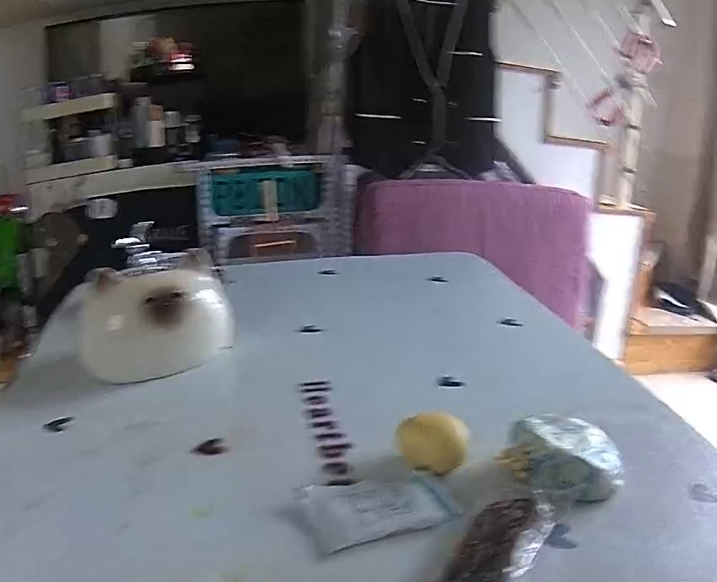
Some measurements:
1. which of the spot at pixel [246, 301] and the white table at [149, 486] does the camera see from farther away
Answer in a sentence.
The farther one is the spot at pixel [246, 301].
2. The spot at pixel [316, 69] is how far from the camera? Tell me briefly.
Estimated at 213.7 centimetres.
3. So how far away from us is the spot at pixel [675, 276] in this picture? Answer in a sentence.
That's 275.6 centimetres.
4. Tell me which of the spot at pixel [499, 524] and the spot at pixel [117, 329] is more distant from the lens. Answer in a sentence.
The spot at pixel [117, 329] is further.
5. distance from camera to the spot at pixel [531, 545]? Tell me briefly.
35.1 centimetres, roughly.
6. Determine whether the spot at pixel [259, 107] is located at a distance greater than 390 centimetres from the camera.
no
